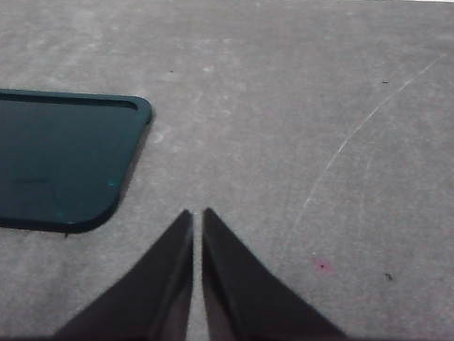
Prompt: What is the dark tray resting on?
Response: The dark tray is resting on a grey, worn surface.

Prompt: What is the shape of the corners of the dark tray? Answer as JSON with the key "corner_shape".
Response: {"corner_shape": "rounded"}

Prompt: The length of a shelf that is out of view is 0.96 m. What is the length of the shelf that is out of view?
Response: The shelf that is out of view is 0.96 m long.

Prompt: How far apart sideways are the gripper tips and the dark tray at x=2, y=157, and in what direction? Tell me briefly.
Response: 151 millimeters to the left, approximately.

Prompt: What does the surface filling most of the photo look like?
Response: It is a flat, grey, mottled surface with scratches and small marks.

